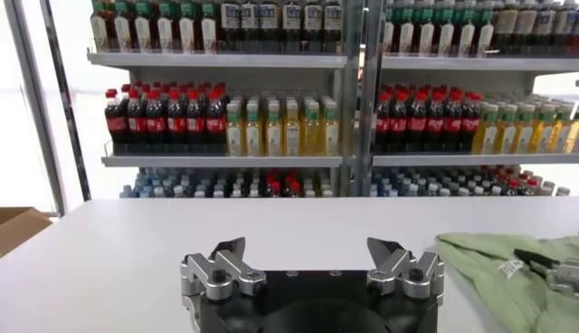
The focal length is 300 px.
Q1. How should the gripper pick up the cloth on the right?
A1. Pinch a loose fold and lift gently

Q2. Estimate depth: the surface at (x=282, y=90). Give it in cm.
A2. about 138.3 cm

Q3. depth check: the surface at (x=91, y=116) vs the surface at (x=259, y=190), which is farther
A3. the surface at (x=91, y=116)

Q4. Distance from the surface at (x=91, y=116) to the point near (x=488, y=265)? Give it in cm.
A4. about 195.7 cm

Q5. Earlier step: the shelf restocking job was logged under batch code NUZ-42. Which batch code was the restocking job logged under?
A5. NUZ-42

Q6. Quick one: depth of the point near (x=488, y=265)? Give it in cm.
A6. about 39.2 cm

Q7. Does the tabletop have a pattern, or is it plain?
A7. Plain white

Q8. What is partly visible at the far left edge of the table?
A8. A brown cardboard box

